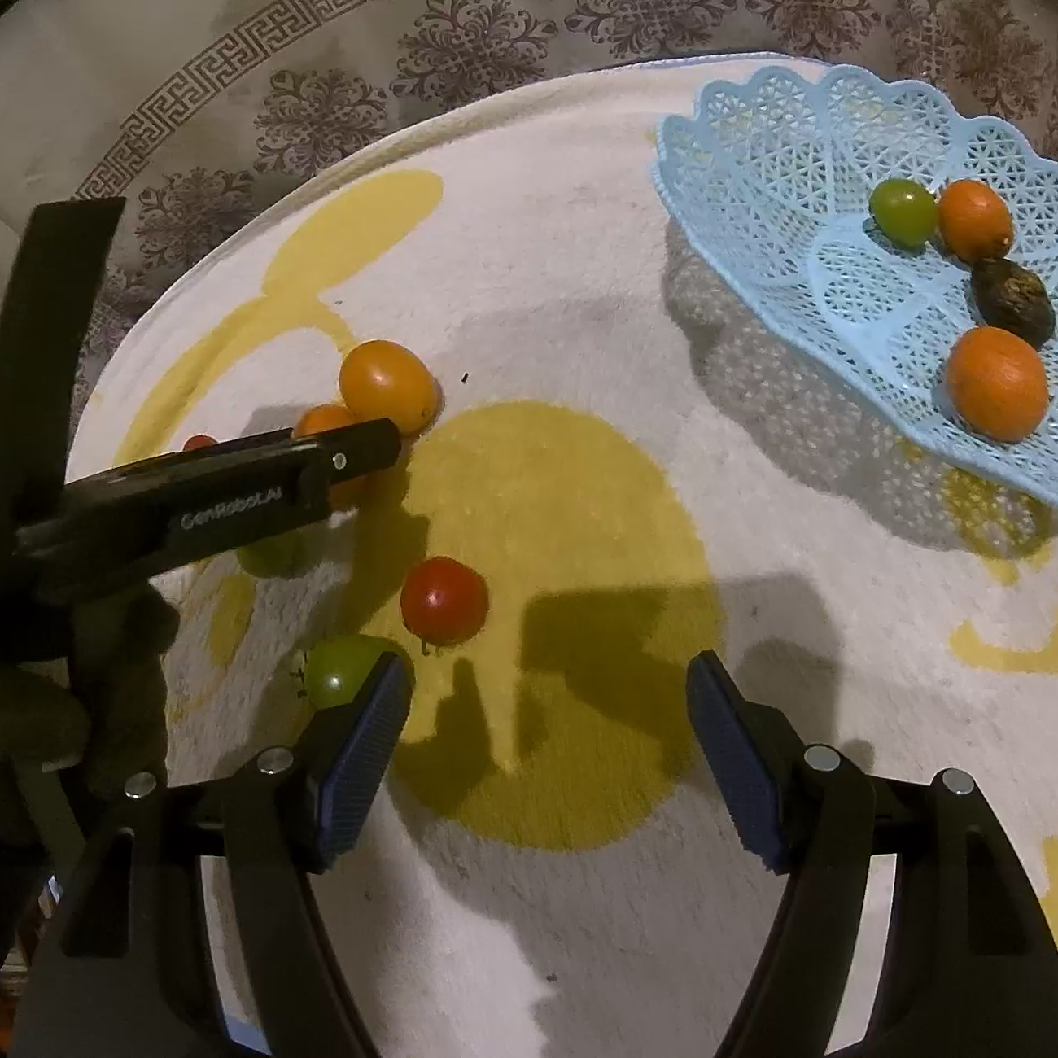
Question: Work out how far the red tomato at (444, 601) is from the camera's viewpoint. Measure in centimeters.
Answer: Maybe 15.0 centimeters.

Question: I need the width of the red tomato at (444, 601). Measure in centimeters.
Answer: Around 2.9 centimeters, I'd say.

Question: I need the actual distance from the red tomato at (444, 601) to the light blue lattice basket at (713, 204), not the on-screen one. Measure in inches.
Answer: It's about 6.4 inches.

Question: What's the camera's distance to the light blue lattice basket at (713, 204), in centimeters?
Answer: The depth is 13.9 centimeters.

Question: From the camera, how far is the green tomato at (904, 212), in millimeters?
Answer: Estimated at 126 millimeters.

